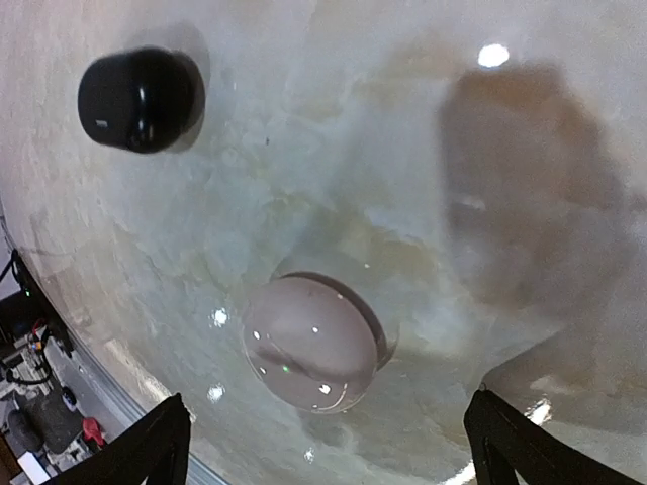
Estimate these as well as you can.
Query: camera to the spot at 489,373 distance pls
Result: 93mm
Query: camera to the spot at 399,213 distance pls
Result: 91mm
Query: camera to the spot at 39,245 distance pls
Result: 293mm
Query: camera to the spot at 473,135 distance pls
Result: 75mm
